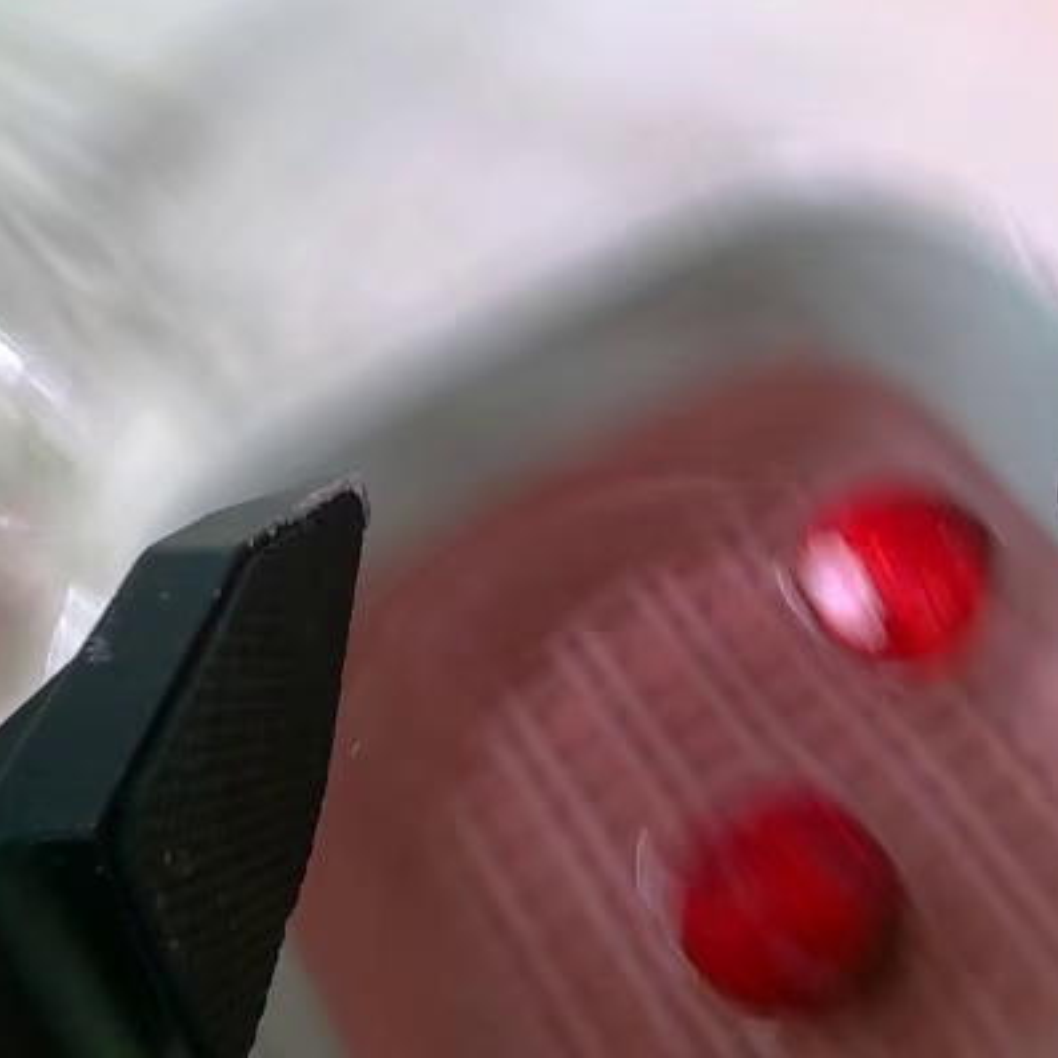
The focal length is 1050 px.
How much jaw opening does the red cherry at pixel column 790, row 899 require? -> 1.3 inches
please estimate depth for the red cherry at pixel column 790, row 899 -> 6.1 inches
